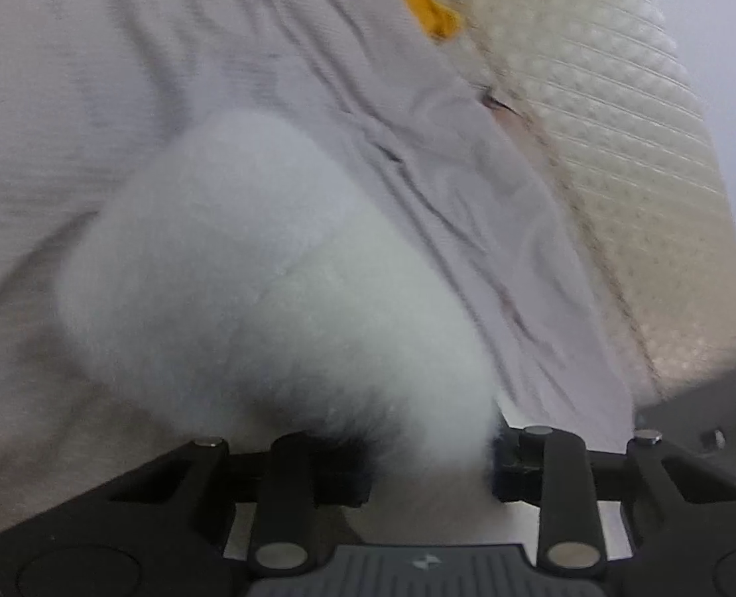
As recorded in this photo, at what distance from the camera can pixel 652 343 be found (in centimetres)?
119.8

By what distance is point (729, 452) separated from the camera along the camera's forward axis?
4.480 ft

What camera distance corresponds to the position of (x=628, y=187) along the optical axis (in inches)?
38.72

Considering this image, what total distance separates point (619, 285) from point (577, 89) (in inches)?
19.62

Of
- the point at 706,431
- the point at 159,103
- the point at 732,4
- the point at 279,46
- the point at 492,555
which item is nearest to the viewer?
the point at 492,555

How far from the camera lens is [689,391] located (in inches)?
51.20

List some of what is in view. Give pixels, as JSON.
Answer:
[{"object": "fluffy white garment", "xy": [270, 287]}]

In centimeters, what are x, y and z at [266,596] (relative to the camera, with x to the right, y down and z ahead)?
(-1.4, 3.8, 5.4)

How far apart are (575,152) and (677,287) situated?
47.1 centimetres

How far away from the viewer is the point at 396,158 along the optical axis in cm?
62.4

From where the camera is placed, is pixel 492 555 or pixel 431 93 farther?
pixel 431 93

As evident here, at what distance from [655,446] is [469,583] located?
0.186 ft

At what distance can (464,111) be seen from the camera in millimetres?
675

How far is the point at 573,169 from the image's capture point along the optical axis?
0.98m

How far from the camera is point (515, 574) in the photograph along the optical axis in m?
0.06

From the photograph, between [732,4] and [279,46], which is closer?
[279,46]

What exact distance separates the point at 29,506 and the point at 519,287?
720mm

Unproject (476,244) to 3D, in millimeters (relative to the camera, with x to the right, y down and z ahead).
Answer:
(155, -79, 702)
